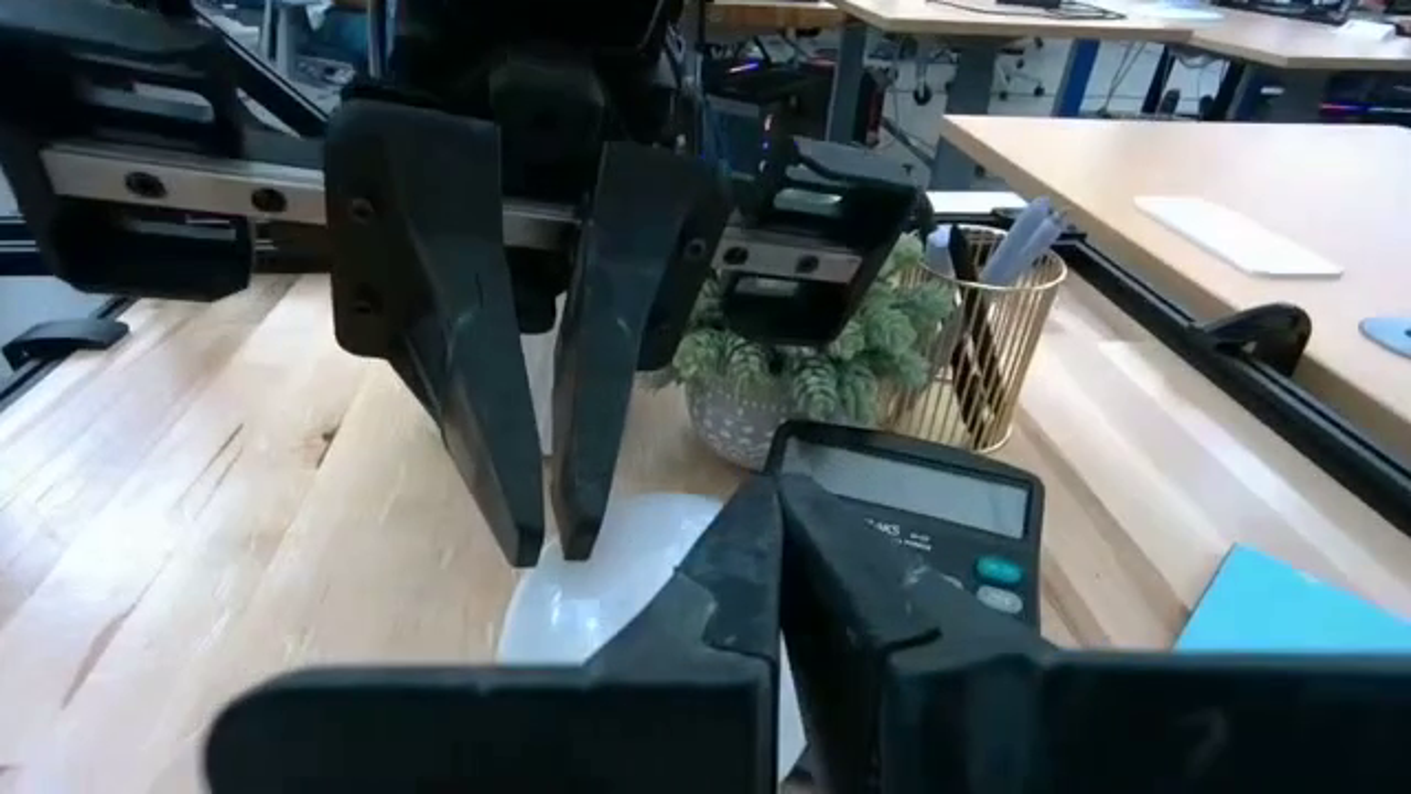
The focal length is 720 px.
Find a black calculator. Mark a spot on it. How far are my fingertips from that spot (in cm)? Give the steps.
Where the fingertips would meet: at (777, 519), depth ≈ 10.9 cm
Black calculator: at (938, 497), depth ≈ 30.5 cm
Forward = object depth - fingertip depth = 30.5 - 10.9 = 19.6 cm
Right of the fingertips ≈ 8.7 cm
Down from the fingertips ≈ 2.4 cm
Straight-line distance = √(forward² + right² + down²) = √(19.6² + 8.7² + 2.4²) = 21.6 cm
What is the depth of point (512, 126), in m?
0.14
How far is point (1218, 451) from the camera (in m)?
0.39
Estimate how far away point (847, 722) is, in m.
0.07
